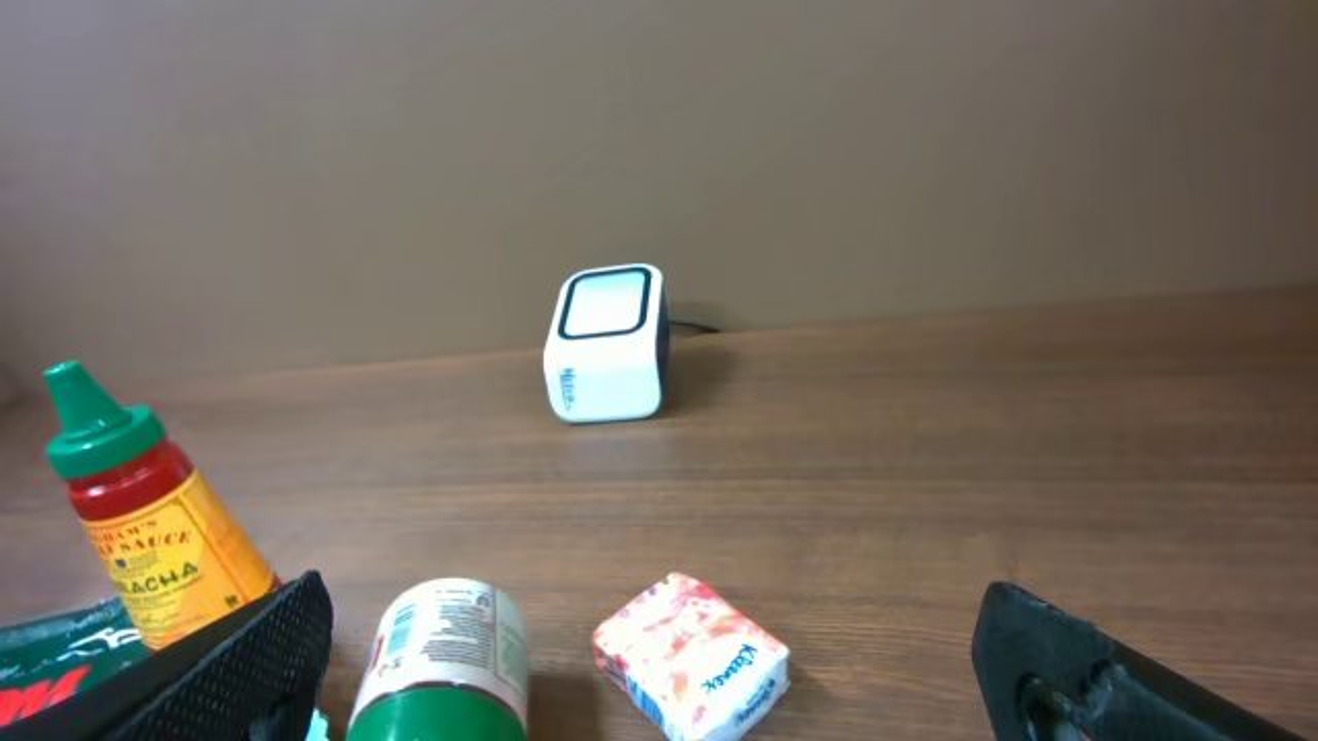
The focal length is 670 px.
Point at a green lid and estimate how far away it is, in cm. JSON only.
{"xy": [112, 433], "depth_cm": 27.8}
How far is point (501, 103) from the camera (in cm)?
57.4
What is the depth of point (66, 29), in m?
0.618
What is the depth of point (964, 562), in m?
0.329
